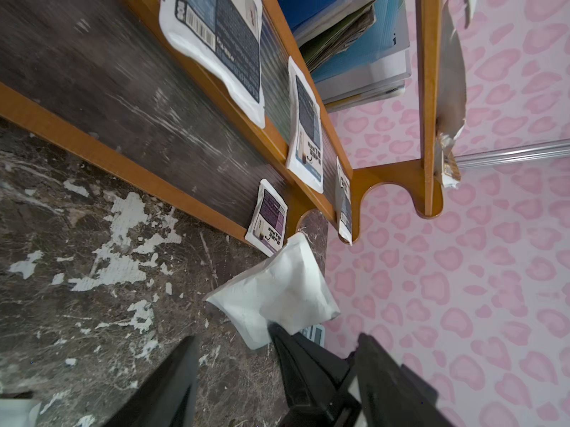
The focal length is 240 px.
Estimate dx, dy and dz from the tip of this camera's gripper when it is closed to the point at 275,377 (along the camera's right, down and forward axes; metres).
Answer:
(-0.018, 0.262, 0.393)

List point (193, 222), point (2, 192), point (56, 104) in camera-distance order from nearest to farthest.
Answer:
1. point (2, 192)
2. point (56, 104)
3. point (193, 222)

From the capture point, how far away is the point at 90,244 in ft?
0.737

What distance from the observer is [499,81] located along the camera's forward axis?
0.573 metres

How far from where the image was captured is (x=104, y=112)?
9.48 inches

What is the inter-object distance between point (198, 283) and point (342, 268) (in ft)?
2.054

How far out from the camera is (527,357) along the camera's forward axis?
1.926 ft

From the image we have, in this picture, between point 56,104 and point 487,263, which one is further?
point 487,263

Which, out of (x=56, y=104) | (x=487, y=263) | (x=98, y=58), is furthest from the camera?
(x=487, y=263)

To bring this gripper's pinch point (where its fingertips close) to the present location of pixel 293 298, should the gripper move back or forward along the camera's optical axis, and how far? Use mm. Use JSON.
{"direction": "forward", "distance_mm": 124}

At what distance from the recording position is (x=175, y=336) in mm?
297

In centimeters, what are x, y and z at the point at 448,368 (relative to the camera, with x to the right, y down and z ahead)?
(43.1, 38.2, 64.1)

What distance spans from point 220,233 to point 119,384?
0.670 feet

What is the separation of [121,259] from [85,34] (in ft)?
0.695

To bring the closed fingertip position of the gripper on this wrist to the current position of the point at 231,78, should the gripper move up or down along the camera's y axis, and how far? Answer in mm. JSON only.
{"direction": "up", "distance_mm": 136}

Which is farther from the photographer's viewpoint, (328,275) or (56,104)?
(328,275)

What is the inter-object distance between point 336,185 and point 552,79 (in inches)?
23.16

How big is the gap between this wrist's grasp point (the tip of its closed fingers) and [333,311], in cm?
15.2

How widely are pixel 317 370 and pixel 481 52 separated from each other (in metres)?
0.674

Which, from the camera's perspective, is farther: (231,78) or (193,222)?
(193,222)

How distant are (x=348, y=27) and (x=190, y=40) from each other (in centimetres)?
27.5

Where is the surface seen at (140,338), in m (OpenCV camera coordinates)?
(-0.160, 0.129, 0.260)

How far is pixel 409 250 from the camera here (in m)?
0.788

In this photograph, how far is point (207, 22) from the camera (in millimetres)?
144

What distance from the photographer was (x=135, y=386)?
253mm

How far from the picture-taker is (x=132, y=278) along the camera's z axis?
10.13 inches

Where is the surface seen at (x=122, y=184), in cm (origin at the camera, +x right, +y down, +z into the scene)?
(-17.6, -2.9, 25.4)
